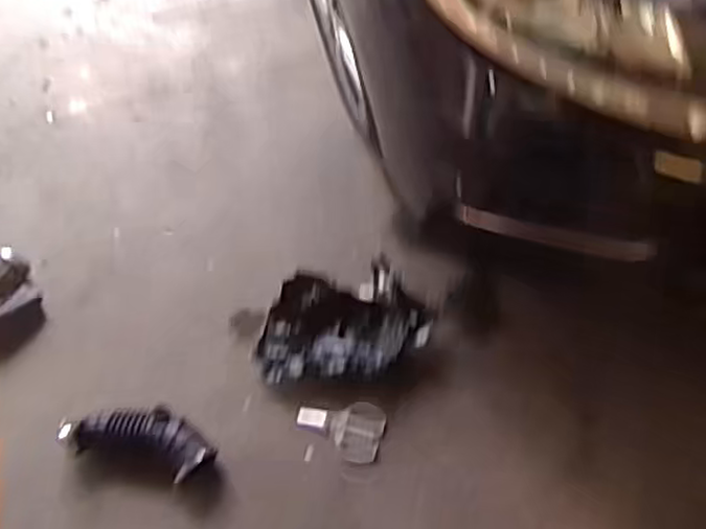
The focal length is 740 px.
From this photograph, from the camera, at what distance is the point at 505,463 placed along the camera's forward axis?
5.167ft

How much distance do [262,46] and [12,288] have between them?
902 mm

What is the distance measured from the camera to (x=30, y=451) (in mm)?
1550

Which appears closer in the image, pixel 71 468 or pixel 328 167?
pixel 71 468

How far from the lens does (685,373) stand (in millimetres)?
1520

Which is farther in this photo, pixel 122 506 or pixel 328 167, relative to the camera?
pixel 328 167

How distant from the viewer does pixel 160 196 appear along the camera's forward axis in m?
1.889

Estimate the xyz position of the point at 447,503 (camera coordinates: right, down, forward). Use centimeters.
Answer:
(20.2, 51.2, 156.3)

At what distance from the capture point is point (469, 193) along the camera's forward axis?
1531mm

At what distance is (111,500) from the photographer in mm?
1630

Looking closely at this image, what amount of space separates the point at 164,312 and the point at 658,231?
1087 millimetres

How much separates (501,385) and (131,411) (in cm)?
79.2

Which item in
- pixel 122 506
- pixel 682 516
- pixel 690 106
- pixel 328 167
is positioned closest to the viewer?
pixel 690 106

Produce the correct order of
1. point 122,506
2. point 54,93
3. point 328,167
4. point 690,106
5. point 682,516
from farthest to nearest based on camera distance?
point 54,93 > point 328,167 > point 122,506 > point 682,516 > point 690,106

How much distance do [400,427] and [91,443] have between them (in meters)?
0.659

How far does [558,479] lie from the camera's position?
155.1 centimetres

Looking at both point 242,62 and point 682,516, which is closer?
point 682,516

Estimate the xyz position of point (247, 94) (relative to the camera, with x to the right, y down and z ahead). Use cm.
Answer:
(-28.1, -45.5, 199.1)

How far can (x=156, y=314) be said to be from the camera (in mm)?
1644

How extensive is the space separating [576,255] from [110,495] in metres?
1.143

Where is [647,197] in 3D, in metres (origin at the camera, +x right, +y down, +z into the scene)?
(0.640, -0.147, 1.564)

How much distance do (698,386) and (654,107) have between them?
727 mm

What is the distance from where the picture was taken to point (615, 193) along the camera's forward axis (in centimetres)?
157.1
